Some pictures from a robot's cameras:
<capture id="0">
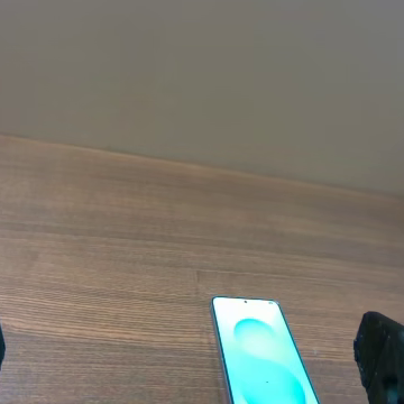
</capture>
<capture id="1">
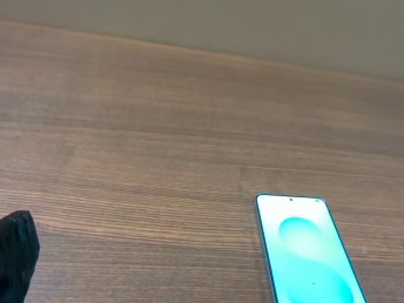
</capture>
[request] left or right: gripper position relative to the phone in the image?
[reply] Left
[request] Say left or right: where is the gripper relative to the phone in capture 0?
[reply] Left
